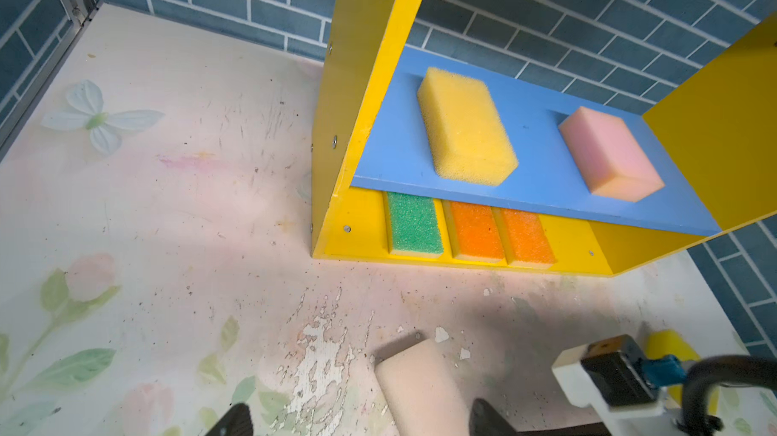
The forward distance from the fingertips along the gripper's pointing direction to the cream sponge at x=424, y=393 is 15.1 centimetres.
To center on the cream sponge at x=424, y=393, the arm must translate right.
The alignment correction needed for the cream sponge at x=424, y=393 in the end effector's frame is 7.5 centimetres to the right and 18.5 centimetres down.
